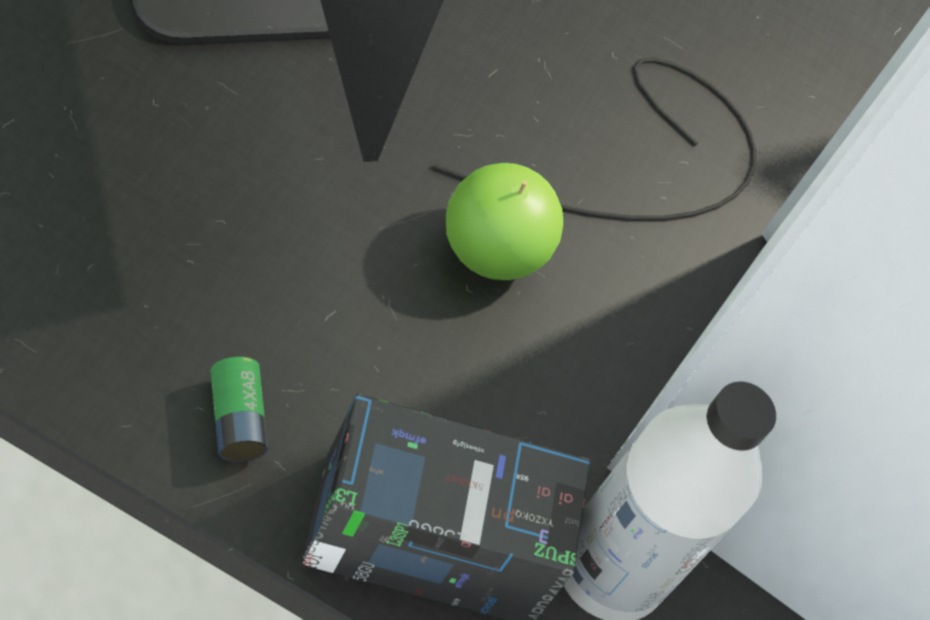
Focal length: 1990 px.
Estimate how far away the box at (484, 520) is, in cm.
104.4
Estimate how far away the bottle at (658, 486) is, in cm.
97.1
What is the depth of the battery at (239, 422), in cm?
107.3
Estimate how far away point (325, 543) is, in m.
1.012
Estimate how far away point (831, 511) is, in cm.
102.3
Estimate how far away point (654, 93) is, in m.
1.262
